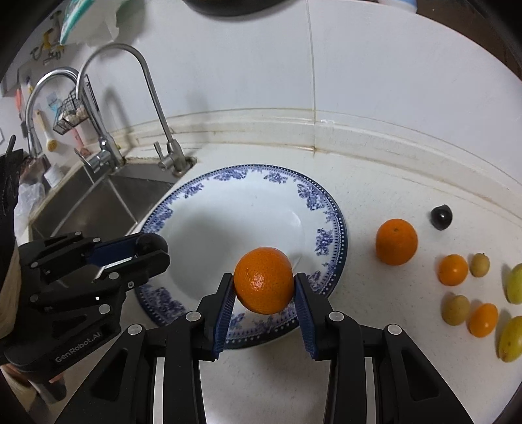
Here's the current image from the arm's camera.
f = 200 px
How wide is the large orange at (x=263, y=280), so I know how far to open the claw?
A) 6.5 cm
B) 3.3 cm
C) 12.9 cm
B) 3.3 cm

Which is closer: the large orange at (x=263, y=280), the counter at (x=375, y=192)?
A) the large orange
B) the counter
A) the large orange

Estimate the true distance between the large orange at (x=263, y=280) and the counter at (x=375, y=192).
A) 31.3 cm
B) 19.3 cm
B) 19.3 cm

